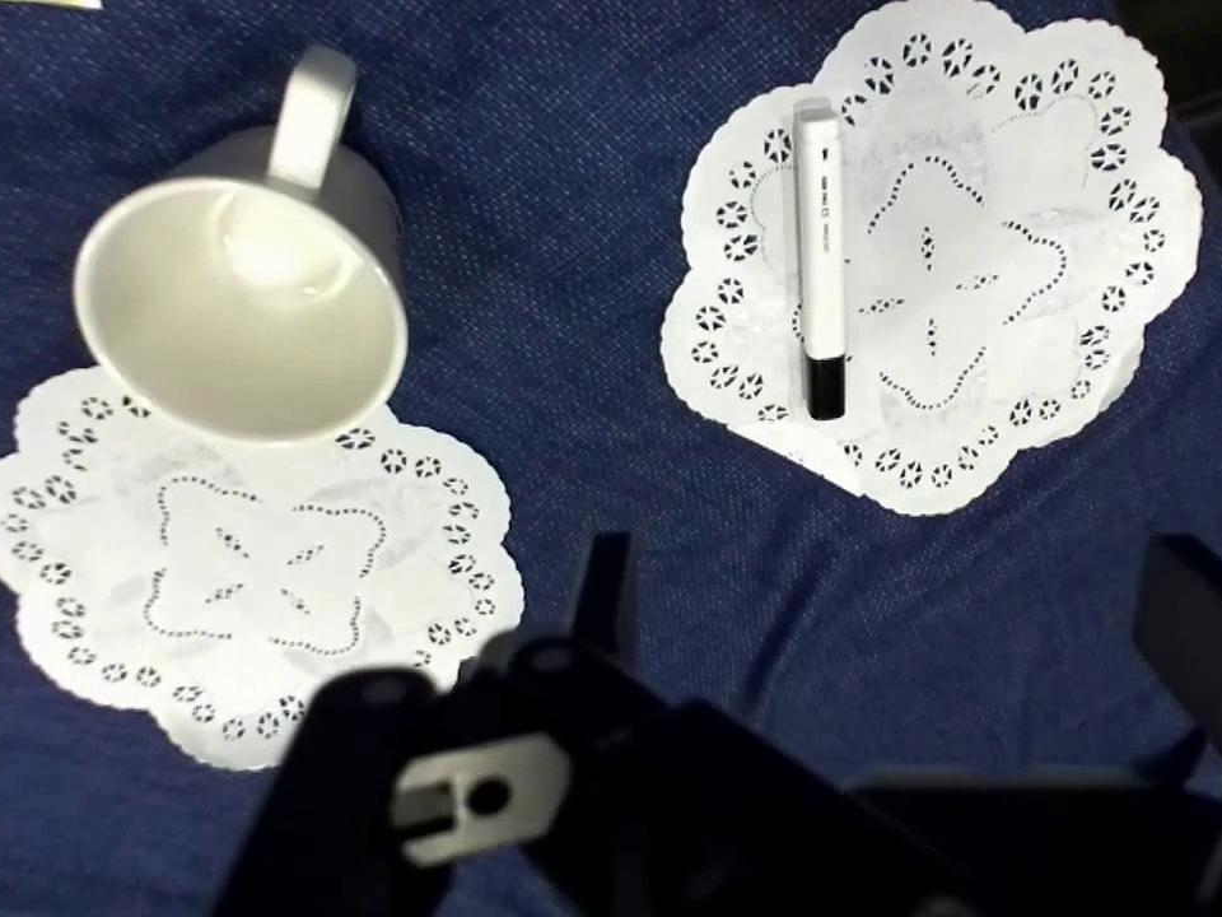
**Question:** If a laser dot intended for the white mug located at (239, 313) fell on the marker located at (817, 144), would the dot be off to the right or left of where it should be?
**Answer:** Right.

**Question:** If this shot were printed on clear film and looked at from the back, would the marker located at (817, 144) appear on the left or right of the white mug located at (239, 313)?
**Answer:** Left.

